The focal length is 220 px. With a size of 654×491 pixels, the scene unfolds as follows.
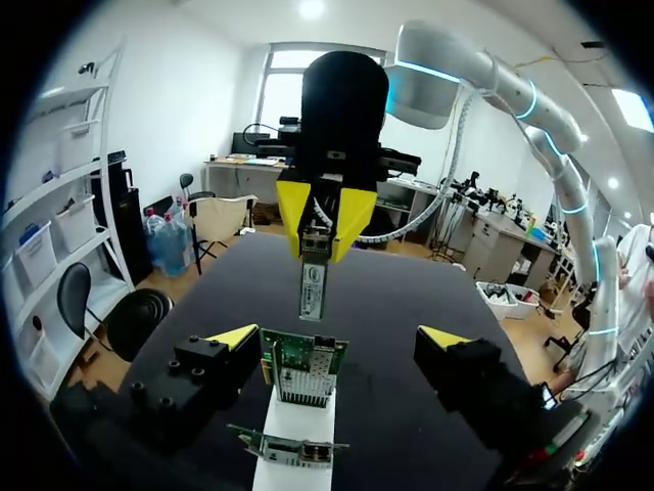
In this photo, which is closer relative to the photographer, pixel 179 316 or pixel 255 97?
pixel 179 316

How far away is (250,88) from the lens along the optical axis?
236.2 cm

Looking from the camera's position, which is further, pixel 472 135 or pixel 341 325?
pixel 472 135

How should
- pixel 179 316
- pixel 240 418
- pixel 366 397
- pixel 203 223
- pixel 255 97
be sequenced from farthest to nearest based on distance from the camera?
pixel 255 97 > pixel 203 223 > pixel 179 316 > pixel 366 397 > pixel 240 418

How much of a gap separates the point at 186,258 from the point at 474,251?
2.544m

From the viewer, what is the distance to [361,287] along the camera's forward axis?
45.6cm

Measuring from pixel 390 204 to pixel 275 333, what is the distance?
103.08 inches

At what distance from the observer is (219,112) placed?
2.115 m

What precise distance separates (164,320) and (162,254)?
146.6cm

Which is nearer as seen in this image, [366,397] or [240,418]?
[240,418]

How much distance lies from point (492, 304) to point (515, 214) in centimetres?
165.4

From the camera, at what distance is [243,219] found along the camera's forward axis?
1359 millimetres

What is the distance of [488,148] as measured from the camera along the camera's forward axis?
7.207 ft

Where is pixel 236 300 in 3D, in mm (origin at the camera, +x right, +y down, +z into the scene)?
(-184, 92, 357)

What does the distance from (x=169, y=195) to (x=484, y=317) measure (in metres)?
2.666

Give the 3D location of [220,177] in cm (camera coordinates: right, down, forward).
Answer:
(-163.7, -101.9, 257.7)

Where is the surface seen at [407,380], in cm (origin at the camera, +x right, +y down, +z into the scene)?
(10.5, 19.4, 26.7)

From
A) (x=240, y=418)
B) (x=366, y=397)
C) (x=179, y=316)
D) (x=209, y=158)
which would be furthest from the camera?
(x=209, y=158)

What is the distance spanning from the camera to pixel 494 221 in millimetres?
1604

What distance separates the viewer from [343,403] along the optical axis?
227mm

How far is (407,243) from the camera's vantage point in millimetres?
2735

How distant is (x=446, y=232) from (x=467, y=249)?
616 millimetres

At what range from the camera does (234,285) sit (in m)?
0.390
